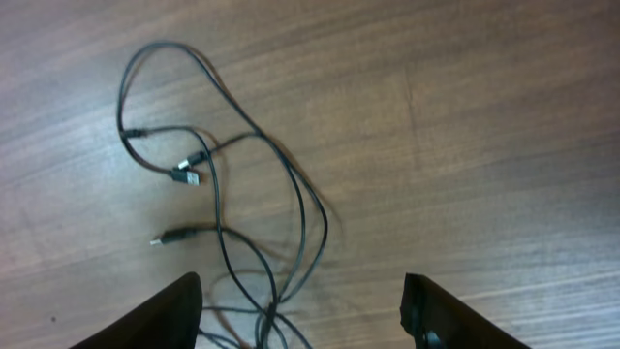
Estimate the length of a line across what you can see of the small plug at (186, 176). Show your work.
Real span ≈ 3.3 cm
Endpoints: (169, 173), (199, 179)
Span in pixels = √((199 - 169)² + (179 - 173)²) = 31 px
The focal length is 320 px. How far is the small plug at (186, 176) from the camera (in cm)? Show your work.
Depth = focal length · real span / span in pixels = 320 · 3.3 / 31 = 34.1 cm
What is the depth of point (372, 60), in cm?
28.3
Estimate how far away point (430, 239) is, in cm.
29.5
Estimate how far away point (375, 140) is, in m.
0.292
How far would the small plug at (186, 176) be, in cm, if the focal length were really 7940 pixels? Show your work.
Depth = focal length · real span / span in pixels = 7940 · 3.3 / 31 = 845.2 cm
